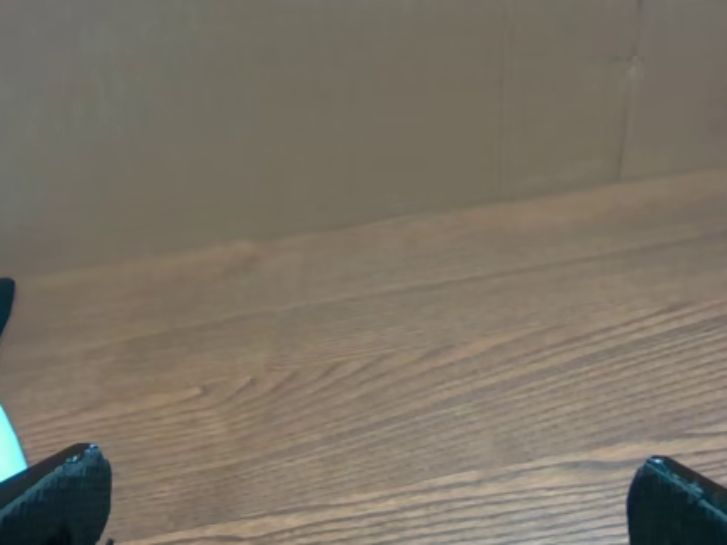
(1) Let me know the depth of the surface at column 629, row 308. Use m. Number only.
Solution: 0.42
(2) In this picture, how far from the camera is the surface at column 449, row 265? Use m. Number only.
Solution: 0.51
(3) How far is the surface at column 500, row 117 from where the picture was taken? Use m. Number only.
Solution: 0.59
